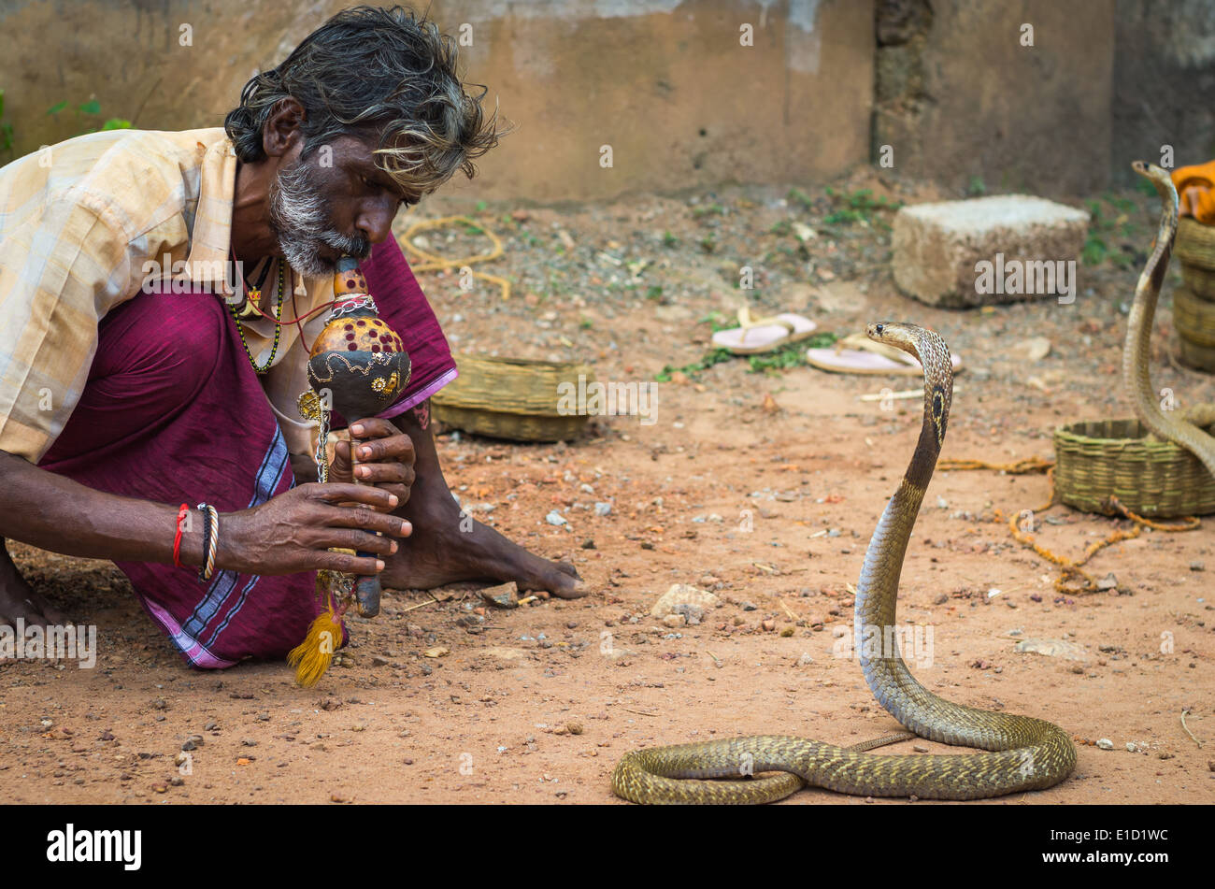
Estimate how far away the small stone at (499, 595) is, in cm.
370.5
